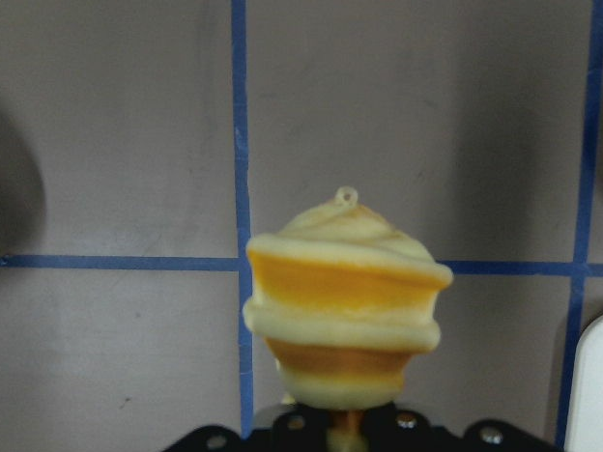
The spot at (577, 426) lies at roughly 33 cm from the camera.
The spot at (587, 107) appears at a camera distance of 30 cm.
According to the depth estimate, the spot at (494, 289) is 32 cm from the camera.
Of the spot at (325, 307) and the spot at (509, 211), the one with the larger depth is the spot at (509, 211).
